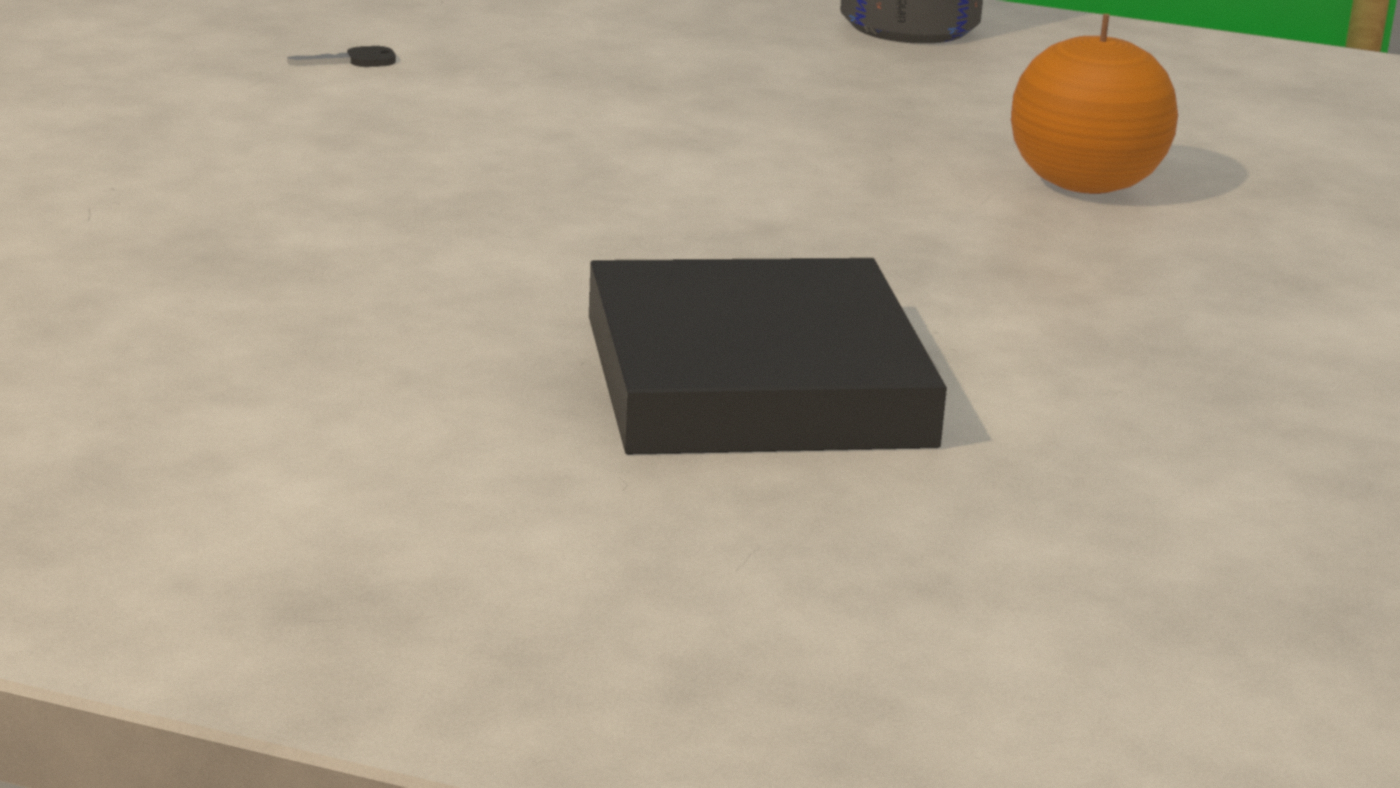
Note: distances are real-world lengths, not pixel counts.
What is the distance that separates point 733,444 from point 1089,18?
20.18 inches

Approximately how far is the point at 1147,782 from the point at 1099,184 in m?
0.39

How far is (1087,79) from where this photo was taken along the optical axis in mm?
900

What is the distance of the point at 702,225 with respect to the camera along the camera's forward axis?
2.895 feet

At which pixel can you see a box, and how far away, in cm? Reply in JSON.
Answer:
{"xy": [761, 357], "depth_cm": 72.7}

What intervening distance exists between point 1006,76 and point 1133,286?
0.782 feet

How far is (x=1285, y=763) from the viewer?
579 mm

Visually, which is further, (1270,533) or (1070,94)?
(1070,94)

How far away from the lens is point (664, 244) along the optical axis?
2.833 ft

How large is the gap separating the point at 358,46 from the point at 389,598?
468 mm

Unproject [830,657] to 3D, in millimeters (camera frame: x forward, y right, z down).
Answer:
(613, 33, 66)

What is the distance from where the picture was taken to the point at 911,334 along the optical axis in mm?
748

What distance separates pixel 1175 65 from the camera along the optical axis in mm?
1093

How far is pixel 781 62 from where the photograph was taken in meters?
1.07

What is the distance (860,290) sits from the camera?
2.553ft

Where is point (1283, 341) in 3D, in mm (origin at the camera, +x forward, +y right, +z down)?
(812, 194, -17)

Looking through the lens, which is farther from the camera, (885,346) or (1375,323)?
(1375,323)

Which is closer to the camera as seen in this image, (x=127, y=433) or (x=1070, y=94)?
(x=127, y=433)
